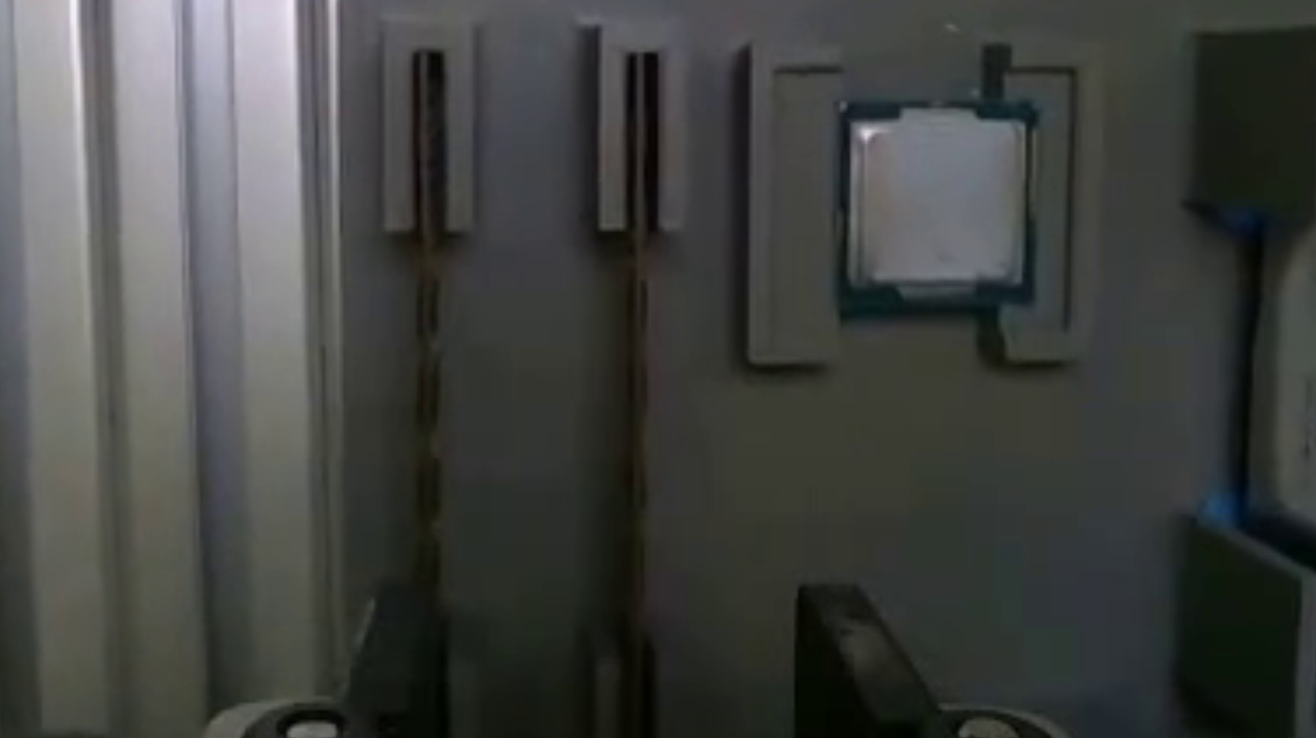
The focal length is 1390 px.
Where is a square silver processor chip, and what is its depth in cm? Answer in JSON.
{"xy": [943, 176], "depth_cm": 24.5}
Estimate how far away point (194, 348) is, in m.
0.260
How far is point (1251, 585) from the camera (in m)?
0.242
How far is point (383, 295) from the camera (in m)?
0.250
